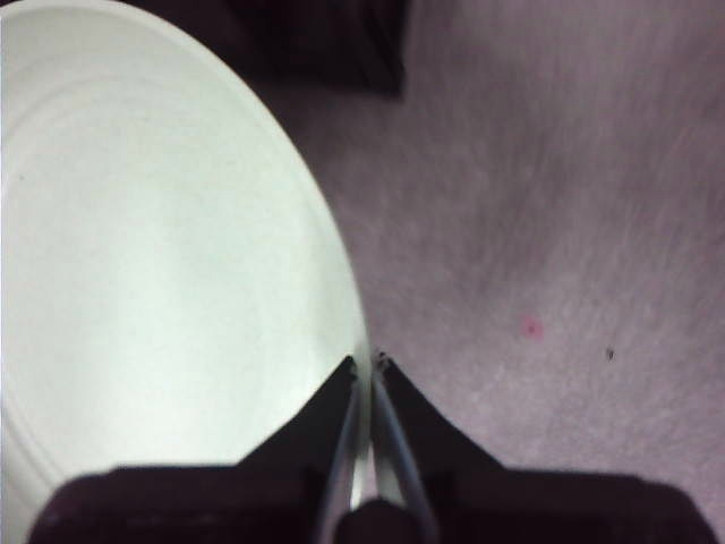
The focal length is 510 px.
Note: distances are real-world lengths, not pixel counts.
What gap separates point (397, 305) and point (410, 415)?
17.7cm

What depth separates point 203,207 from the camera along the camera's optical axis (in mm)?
168

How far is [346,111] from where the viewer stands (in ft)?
0.925

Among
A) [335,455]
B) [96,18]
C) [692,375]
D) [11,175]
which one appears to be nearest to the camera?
[335,455]

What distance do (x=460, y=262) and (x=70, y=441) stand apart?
0.622ft

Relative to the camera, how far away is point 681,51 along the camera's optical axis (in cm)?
24.0

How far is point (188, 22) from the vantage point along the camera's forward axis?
0.978 feet

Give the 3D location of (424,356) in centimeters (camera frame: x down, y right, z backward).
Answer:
(4.6, 2.8, -27.2)

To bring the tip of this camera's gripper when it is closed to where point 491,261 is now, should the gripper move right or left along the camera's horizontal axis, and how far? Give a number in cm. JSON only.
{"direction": "right", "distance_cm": 6.2}

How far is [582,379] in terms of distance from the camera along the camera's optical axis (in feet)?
0.829

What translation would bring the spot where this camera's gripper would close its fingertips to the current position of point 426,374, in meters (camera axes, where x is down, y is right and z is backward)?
(0.030, 0.029, -0.138)

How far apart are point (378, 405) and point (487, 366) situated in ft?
0.558

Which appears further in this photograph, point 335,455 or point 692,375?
point 692,375

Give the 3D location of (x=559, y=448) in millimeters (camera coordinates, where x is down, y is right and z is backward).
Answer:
(89, 93, -256)

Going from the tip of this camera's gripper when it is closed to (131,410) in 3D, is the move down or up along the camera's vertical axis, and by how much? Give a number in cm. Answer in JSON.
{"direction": "down", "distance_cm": 2.6}

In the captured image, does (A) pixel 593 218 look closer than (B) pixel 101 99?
No

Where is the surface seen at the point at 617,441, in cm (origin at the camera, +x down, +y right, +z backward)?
(8.3, 11.9, -24.9)

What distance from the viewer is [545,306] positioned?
25.7 centimetres

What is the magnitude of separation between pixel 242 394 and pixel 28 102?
12.1cm

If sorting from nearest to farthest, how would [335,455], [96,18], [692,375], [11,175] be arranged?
[335,455], [96,18], [11,175], [692,375]

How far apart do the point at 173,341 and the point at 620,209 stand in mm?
208

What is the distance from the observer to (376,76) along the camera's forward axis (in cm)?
25.3

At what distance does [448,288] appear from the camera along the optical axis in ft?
0.881

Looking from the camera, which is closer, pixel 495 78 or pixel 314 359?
pixel 314 359

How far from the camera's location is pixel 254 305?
0.168m

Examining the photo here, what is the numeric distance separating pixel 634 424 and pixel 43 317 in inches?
10.32

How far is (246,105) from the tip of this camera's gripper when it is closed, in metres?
0.082
